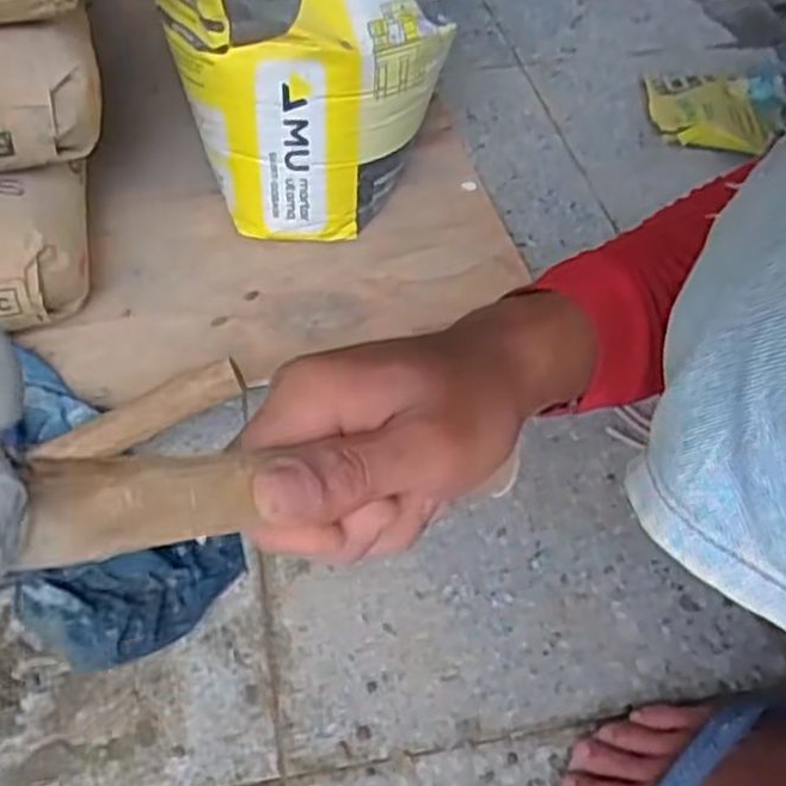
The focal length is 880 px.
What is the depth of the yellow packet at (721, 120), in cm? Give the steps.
Edges: (648, 116), (782, 114)
True span ≈ 15.9 cm
Span in the image = √((782 - 648)² + (116 - 114)²) = 134 px
Depth = focal length × true span / span in the image = 880 × 15.9 / 134 = 104.4 cm
